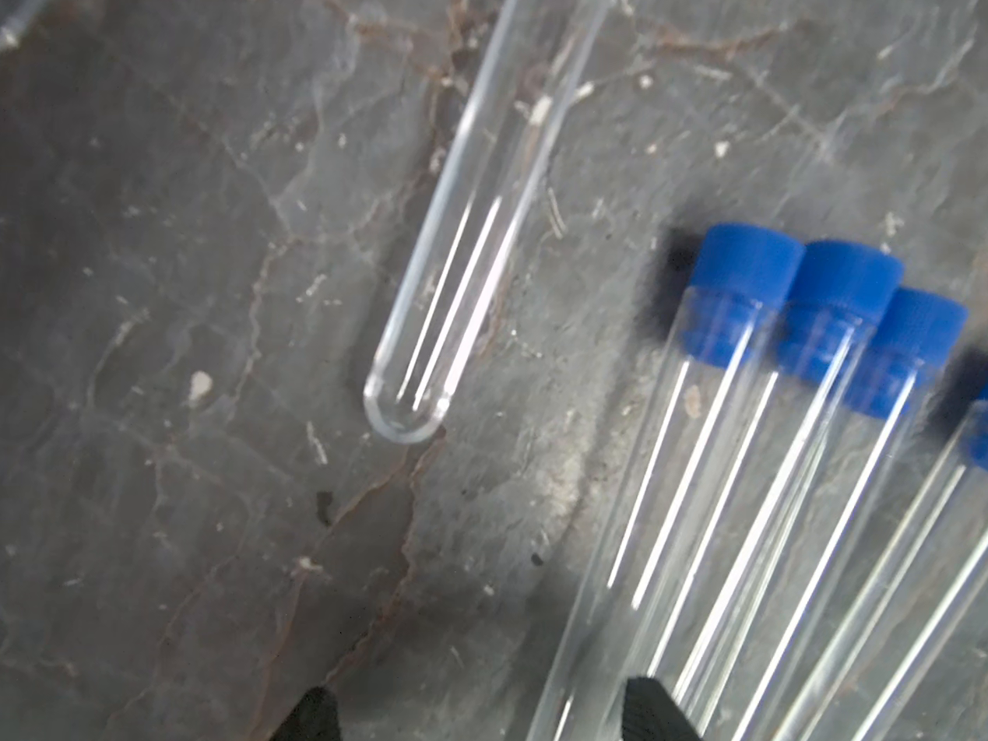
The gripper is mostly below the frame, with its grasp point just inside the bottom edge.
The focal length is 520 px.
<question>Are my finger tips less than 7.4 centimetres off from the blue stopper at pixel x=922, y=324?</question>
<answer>No</answer>
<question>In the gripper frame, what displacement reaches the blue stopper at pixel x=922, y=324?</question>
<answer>Move the gripper 2.9 inches right, 2.5 inches up and 0.9 inches forward.</answer>
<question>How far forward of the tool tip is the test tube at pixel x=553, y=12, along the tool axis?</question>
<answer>1.5 inches from the fingertips.</answer>
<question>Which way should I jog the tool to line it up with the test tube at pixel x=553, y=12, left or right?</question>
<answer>Hmm, right.</answer>
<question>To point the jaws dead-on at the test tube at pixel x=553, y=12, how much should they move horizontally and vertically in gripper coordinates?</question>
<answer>To line the gripper up with the test tube at pixel x=553, y=12 in its own frame, it should move 0.5 inches right and 4.1 inches up.</answer>
